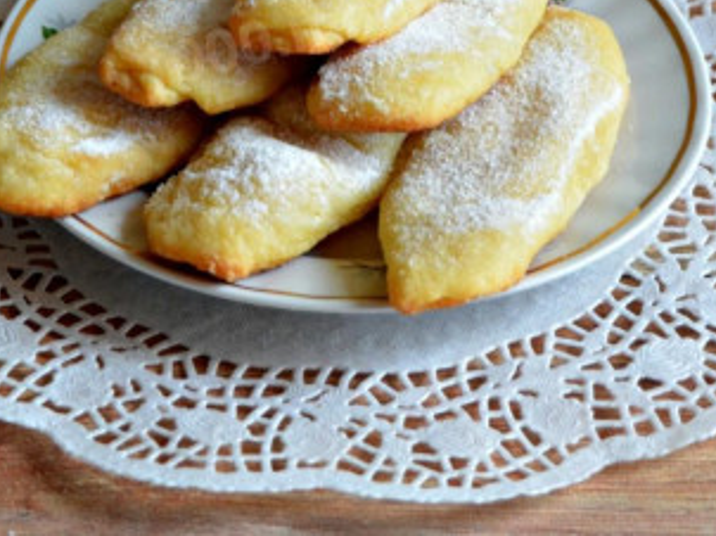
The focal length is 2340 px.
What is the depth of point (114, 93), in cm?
62.8
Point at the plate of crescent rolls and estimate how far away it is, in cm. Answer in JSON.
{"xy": [344, 91], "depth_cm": 59.7}
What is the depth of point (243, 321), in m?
0.618
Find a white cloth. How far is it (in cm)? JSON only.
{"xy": [347, 368], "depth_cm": 60.8}
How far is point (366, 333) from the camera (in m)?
0.614
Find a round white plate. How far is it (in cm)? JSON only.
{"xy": [359, 254], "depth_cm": 60.9}
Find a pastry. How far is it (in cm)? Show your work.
Location: (503, 169)
Endpoints: (394, 304), (612, 34)
Span in the image = sqrt((612 - 394)^2 + (304 - 34)^2) = 347 px
Actual span: about 8.9 cm
Distance from the camera = focal length * actual span / span in the image = 2340 * 8.9 / 347 = 60.0 cm
